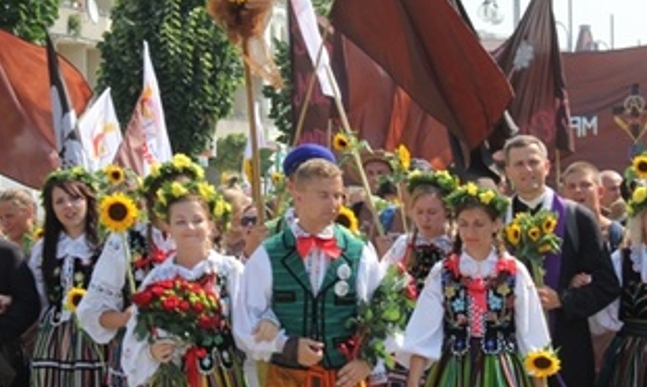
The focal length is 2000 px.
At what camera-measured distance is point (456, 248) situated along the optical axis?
846 cm

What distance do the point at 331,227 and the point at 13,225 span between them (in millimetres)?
3301

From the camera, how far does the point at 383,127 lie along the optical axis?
16858 millimetres

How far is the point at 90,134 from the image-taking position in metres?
15.1

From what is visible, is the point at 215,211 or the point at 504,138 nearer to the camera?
the point at 215,211

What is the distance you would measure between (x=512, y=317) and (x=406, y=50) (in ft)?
9.33

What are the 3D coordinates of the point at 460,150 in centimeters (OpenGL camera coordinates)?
(74, 23, -1091)

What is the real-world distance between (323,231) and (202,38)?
92.0ft

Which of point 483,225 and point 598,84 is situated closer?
point 483,225

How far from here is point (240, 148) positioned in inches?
2253

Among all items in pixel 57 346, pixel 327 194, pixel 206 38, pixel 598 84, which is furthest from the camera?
pixel 206 38

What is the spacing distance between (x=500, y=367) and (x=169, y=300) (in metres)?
1.38

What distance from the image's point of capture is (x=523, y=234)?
8.43 meters

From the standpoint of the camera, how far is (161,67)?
35.1m

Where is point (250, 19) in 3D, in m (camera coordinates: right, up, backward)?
(-0.41, 0.97, -11.17)

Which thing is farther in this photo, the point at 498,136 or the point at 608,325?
the point at 498,136

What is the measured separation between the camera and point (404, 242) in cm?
993

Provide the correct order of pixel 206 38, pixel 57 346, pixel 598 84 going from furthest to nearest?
1. pixel 206 38
2. pixel 598 84
3. pixel 57 346

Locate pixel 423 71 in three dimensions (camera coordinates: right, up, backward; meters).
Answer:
(0.53, 0.65, -10.66)

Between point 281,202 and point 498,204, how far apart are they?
9.07ft

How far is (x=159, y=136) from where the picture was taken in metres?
15.1

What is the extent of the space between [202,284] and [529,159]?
168 centimetres

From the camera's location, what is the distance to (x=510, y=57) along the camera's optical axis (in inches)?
615
